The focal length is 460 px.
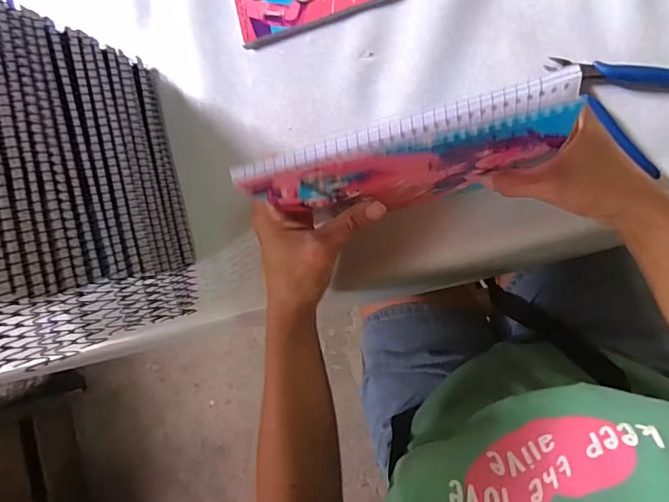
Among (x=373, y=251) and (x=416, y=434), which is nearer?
(x=373, y=251)

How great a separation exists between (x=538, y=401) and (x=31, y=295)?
0.323m

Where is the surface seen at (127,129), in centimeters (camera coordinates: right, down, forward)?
(-16.5, -9.8, 40.9)

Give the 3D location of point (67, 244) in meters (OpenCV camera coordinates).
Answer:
(-0.169, -0.003, 0.326)

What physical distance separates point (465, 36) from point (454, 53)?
17 mm

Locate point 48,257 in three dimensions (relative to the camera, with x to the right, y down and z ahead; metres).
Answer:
(-0.171, 0.005, 0.309)

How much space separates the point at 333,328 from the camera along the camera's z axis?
4.017ft

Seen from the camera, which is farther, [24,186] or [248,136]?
[248,136]

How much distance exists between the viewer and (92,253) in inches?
13.51

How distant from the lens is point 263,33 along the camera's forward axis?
432 millimetres

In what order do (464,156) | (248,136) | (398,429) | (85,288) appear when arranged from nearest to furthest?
(464,156)
(85,288)
(248,136)
(398,429)

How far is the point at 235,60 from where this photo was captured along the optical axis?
17.47 inches

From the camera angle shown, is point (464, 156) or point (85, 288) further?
point (85, 288)

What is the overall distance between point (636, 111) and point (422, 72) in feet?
0.577

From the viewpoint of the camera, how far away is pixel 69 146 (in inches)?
13.90

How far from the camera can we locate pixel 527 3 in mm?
370

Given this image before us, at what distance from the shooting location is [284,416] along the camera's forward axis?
14.06 inches

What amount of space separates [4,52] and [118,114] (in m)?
0.092

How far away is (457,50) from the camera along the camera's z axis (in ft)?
1.254

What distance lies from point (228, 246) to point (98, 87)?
15.8cm

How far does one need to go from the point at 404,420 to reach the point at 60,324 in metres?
0.337

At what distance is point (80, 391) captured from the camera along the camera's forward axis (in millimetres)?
1401

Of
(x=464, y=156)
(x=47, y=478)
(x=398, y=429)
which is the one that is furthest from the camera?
(x=47, y=478)
